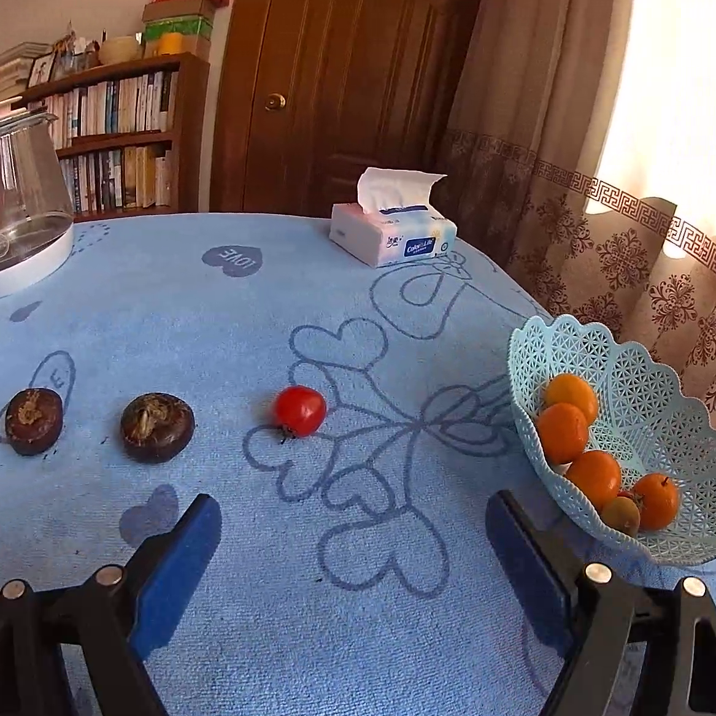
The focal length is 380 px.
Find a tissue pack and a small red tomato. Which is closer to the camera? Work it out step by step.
Tissue pack: at (394, 234), depth ≈ 37.0 cm
Small red tomato: at (300, 411), depth ≈ 19.6 cm
Depths: 19.6 < 37.0
Closer to the camera: small red tomato
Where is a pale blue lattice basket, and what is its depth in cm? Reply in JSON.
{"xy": [658, 381], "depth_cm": 25.0}
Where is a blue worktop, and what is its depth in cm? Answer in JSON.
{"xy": [247, 633], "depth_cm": 12.6}
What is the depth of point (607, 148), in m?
0.52
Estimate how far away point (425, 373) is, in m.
0.27
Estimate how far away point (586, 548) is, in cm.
17.7
